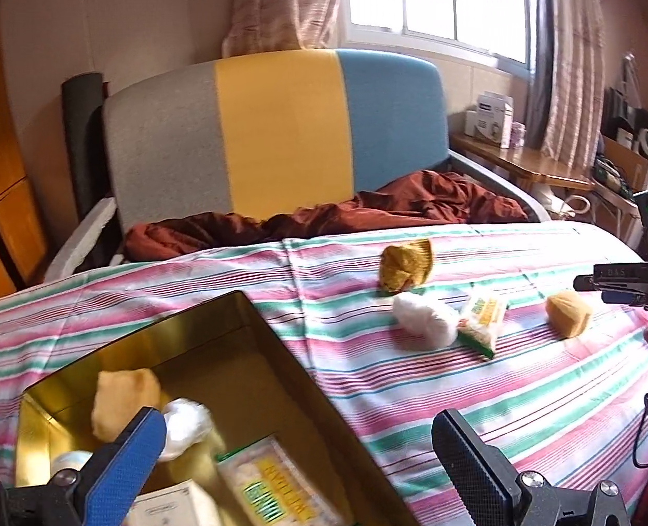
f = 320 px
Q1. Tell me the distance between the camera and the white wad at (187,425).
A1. 20.6 centimetres

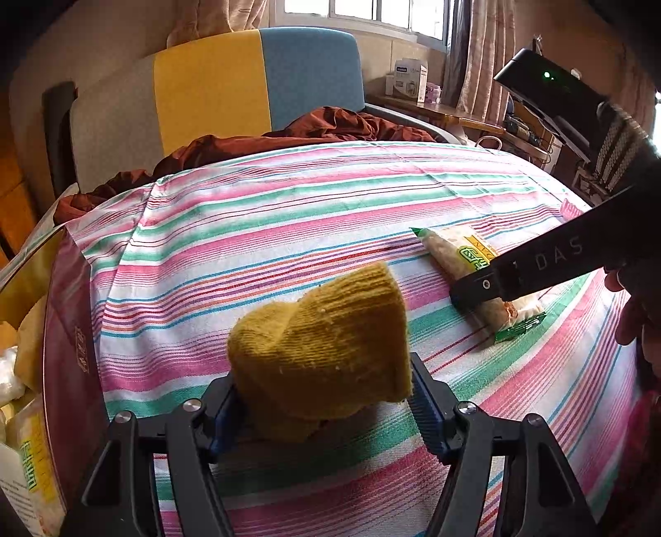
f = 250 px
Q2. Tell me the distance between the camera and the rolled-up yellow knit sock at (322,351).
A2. 7.4 centimetres

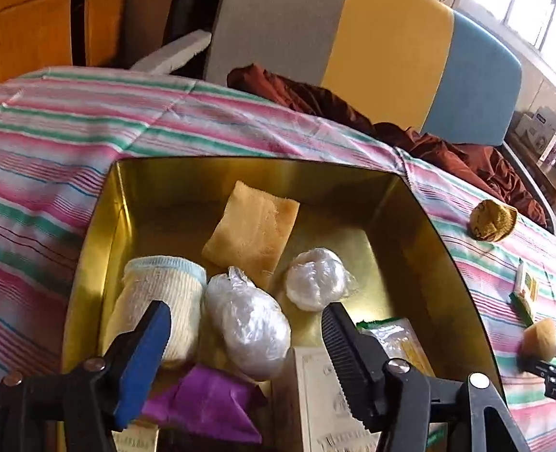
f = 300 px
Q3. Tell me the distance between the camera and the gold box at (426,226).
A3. 24.9 centimetres

